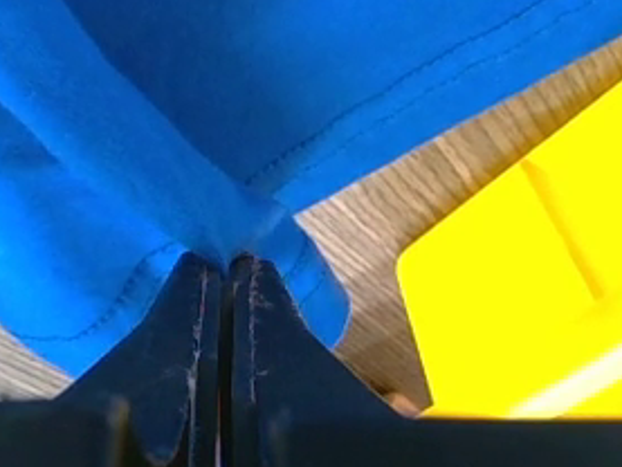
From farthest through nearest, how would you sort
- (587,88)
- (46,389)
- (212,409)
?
(46,389)
(587,88)
(212,409)

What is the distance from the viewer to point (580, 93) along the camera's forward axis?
8.11 inches

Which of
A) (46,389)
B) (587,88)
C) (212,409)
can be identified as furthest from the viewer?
(46,389)

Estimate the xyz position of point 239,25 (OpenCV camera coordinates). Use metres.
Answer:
(-0.014, -0.040, 0.165)

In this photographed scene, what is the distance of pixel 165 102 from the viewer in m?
0.174

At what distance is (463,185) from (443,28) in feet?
0.178

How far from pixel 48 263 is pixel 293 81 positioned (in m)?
0.065

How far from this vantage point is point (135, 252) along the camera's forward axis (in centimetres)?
19.4

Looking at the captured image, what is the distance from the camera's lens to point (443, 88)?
188 mm

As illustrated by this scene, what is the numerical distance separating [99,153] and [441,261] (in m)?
0.103

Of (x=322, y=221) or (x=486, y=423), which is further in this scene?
(x=322, y=221)

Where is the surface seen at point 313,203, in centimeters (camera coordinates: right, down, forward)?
(0.0, -0.7, 20.5)

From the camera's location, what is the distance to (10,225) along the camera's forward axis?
0.177 m

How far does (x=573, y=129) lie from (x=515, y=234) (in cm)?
2.8

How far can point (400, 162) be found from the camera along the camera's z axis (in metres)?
0.210

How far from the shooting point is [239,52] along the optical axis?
0.170m

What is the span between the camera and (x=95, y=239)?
18.7 centimetres

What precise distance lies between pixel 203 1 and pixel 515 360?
9.9cm

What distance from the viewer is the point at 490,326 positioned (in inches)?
7.87

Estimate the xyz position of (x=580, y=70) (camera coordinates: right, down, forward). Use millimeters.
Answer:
(60, -37, 200)

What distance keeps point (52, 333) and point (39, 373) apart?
44 millimetres

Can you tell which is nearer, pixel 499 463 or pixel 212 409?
pixel 499 463
